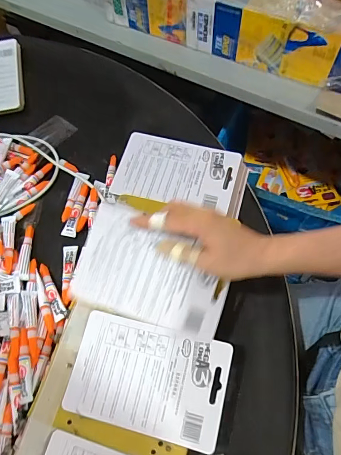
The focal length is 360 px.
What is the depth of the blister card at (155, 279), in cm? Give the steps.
Endpoints: (82, 248), (226, 297)
Actual size ≈ 16.6 cm
Size in the image = √((226 - 82)² + (297 - 248)²) = 152 px
Distance from the camera = focal length × actual size / size in the image = 360 × 16.6 / 152 = 39.3 cm
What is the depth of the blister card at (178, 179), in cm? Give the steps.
Endpoints: (117, 167), (244, 193)
Actual size ≈ 18.0 cm
Size in the image = √((244 - 117)² + (193 - 167)²) = 130 px
Distance from the camera = focal length × actual size / size in the image = 360 × 18.0 / 130 = 49.8 cm
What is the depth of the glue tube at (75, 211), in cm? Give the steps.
Endpoints: (84, 183), (68, 237)
Actual size ≈ 8.1 cm
Size in the image = √((84 - 68)² + (237 - 183)²) = 56 px
Distance from the camera = focal length × actual size / size in the image = 360 × 8.1 / 56 = 52.1 cm
